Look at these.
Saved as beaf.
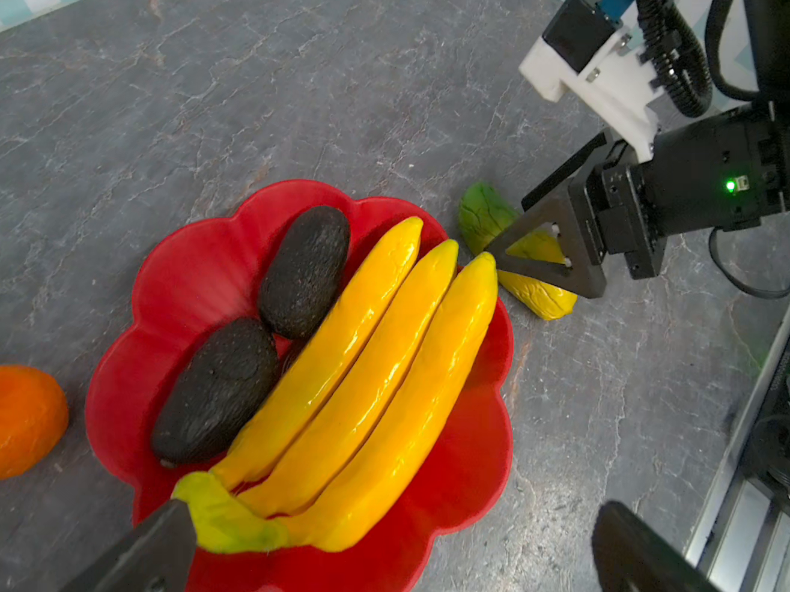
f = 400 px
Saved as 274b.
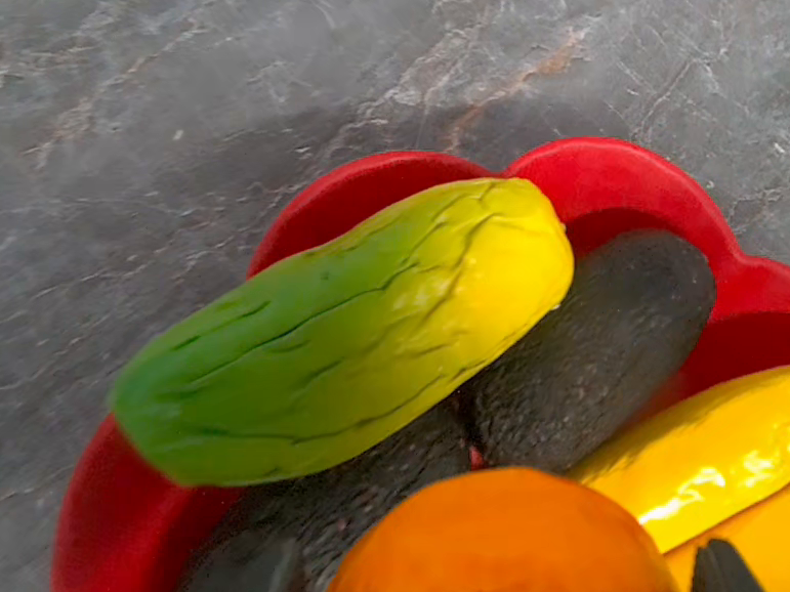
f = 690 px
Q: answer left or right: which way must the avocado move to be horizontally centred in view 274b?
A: left
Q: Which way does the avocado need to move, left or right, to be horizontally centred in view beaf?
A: right
